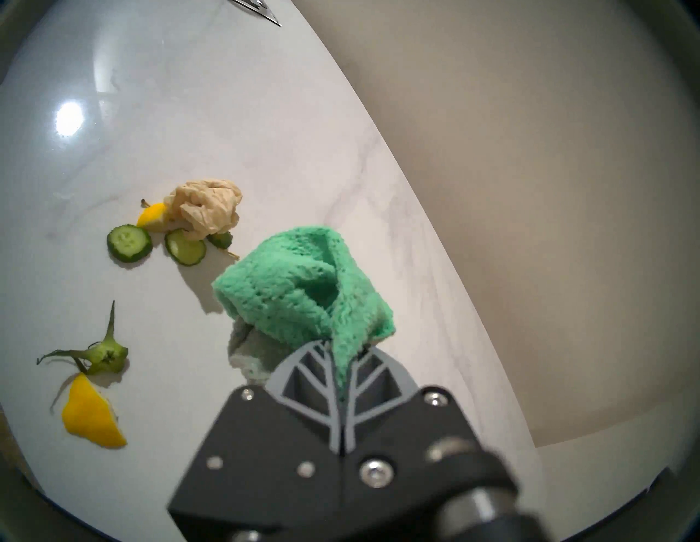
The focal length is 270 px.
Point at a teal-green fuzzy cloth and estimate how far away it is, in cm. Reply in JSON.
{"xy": [295, 288], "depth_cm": 10.3}
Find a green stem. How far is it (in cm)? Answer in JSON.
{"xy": [101, 355], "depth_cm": 11.6}
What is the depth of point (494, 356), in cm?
69.3
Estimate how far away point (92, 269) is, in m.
0.14
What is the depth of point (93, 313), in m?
0.13
